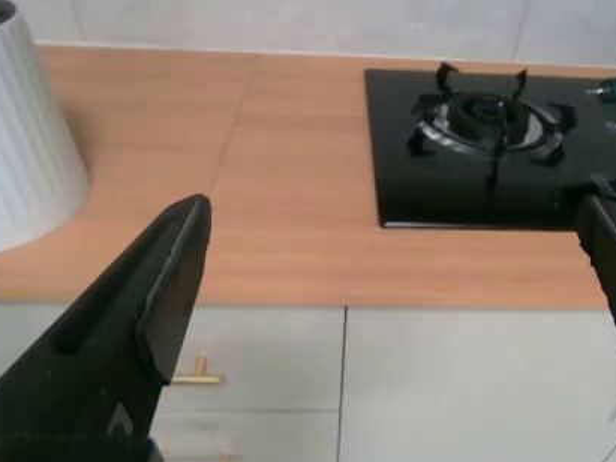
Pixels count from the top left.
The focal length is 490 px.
Q1. Say the depth of the spot at 346,396.
A1. That's 58.7 cm.

Q2. Say the depth of the spot at 547,326.
A2. That's 46.9 cm.

Q3. Say the depth of the spot at 472,300.
A3. That's 43.7 cm.

Q4. Say the depth of the spot at 379,23.
A4. That's 85.0 cm.

Q5. Say the depth of the spot at 303,426.
A5. That's 64.0 cm.

Q6. Say the depth of the spot at 258,420.
A6. That's 63.1 cm.

Q7. Determine whether the spot at 330,338 is positioned at a distance of less than 30 cm from the camera.
A7. no

Q8. what is distance between the spot at 330,338 and the spot at 346,396
A8. Roughly 12.5 cm in a straight line.

